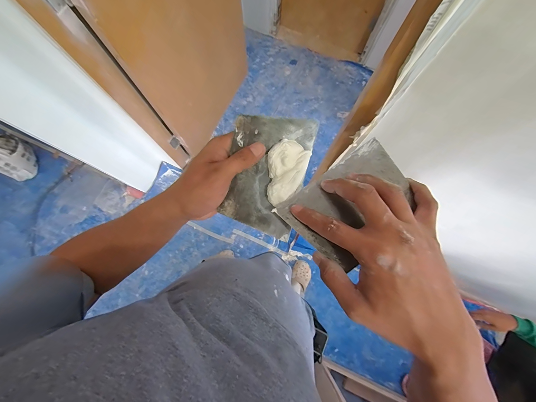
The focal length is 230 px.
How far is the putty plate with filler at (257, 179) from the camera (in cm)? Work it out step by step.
Opposite edges: (302, 118), (271, 236)
True size ~ 14.2 cm
Size in pixels = sqrt((302 - 271)**2 + (236 - 118)**2) = 122 px
Depth = focal length * true size / size in pixels = 230 * 14.2 / 122 = 26.8 cm
